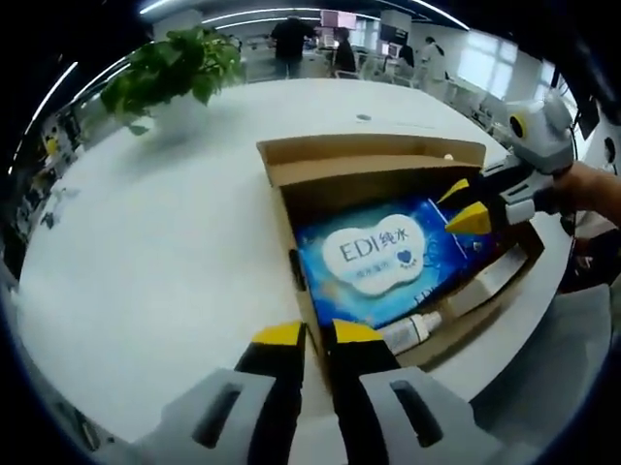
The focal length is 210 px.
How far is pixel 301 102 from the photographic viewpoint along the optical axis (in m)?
0.546

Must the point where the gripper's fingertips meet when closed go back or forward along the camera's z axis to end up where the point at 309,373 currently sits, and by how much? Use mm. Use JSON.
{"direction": "forward", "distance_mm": 28}

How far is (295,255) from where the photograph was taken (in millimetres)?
135

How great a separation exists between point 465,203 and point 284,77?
113.70 inches

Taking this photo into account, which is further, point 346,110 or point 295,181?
point 346,110

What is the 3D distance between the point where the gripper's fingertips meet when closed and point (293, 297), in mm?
79

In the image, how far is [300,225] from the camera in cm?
20.4

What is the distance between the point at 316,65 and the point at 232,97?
2.400m

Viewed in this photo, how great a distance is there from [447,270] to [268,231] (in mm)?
212

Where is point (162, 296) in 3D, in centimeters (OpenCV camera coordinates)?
(-18.4, 7.8, 18.2)

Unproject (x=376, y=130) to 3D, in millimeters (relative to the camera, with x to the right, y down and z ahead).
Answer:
(142, -243, 439)

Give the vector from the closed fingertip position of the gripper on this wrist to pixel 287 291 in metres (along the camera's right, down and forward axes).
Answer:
(-0.028, 0.011, 0.078)

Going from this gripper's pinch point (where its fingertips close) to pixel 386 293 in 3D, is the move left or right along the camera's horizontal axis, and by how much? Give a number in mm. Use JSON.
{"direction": "right", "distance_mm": 64}

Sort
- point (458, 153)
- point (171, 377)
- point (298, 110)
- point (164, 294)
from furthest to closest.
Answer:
point (298, 110), point (458, 153), point (164, 294), point (171, 377)

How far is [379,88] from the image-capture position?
30.30 inches

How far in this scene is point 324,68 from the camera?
86.85 inches

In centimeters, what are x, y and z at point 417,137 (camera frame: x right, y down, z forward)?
(19.4, -18.3, 33.6)

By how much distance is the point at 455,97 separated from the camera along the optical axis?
3170 mm

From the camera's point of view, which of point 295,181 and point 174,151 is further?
point 174,151

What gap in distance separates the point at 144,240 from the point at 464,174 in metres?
0.467

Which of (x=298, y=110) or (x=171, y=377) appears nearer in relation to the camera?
(x=171, y=377)

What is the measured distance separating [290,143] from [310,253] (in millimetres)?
185

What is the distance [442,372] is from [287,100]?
2.411 ft

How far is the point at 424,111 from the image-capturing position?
24.05 inches

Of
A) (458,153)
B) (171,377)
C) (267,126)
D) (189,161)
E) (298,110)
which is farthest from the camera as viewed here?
(298,110)

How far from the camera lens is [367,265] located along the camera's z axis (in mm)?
183

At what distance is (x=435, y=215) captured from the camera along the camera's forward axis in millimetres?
208
